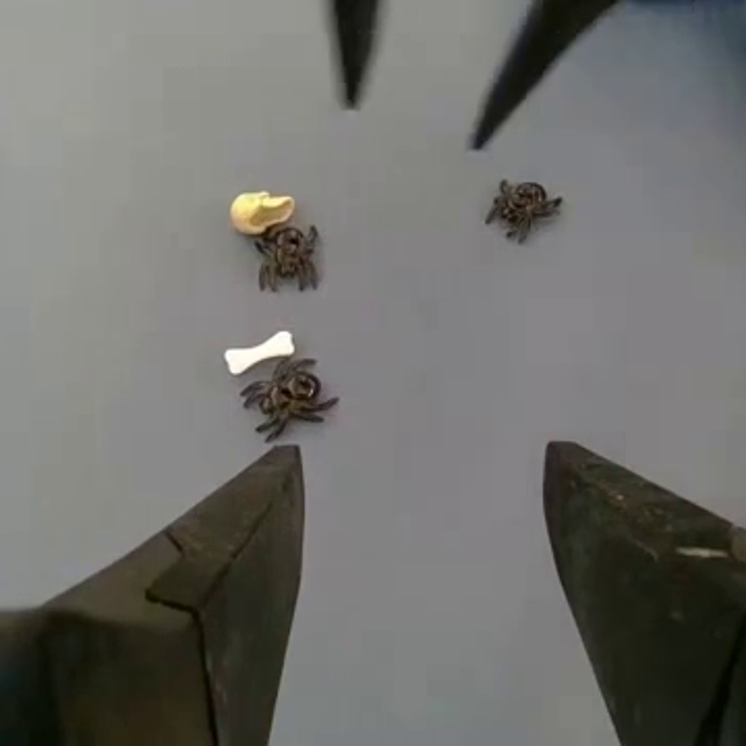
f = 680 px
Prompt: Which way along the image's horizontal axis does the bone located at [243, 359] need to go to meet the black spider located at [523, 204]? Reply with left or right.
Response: right

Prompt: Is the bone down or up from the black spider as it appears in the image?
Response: down

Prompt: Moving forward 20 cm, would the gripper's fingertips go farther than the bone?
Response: yes

